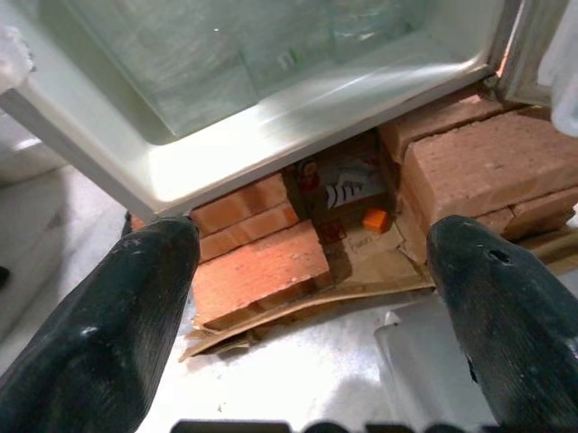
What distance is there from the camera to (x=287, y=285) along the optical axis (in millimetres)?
523

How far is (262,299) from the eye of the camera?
1.710 feet

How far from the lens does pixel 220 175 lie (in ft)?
1.36

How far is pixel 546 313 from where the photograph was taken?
60 mm

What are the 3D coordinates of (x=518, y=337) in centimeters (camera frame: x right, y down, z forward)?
(4.1, 2.2, 6.5)

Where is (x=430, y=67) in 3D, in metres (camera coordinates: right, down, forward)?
(0.161, -0.172, 0.421)

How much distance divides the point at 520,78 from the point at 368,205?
11.81 inches

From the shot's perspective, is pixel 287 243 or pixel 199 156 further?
pixel 287 243

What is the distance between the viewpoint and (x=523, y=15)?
33.7cm

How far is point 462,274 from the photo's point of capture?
8.2 cm

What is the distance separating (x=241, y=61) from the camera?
40.5 cm

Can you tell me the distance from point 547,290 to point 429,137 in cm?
40.6

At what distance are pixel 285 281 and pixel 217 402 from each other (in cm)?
20.5

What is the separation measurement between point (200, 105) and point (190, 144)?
0.05 meters

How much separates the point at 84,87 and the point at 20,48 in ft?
0.23

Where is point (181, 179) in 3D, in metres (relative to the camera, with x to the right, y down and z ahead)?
(-0.122, -0.042, 0.416)

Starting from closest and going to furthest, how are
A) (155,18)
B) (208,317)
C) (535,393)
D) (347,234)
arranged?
(535,393) < (155,18) < (208,317) < (347,234)

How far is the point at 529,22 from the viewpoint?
33.2 cm

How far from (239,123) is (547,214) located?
0.39m

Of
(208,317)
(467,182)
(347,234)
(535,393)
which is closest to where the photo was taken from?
(535,393)

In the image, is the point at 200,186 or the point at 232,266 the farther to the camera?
the point at 232,266

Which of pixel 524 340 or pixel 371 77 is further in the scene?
pixel 371 77

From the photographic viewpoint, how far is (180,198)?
415 mm
